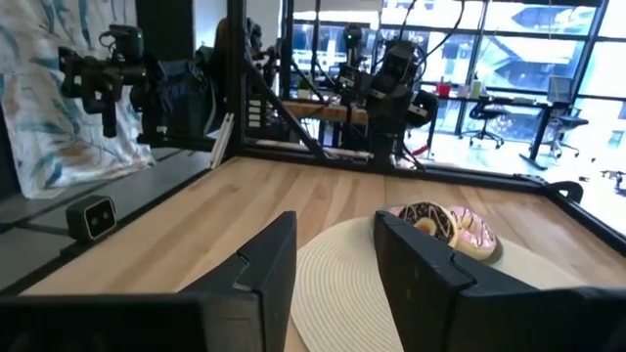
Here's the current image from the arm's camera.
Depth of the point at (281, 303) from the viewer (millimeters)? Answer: 77 mm
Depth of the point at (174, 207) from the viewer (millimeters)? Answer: 517 mm
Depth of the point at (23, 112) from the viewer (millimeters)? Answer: 2227 mm
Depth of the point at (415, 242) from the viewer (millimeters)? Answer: 81 mm
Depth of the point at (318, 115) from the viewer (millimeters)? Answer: 1763 mm
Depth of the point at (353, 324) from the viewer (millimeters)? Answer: 308 mm
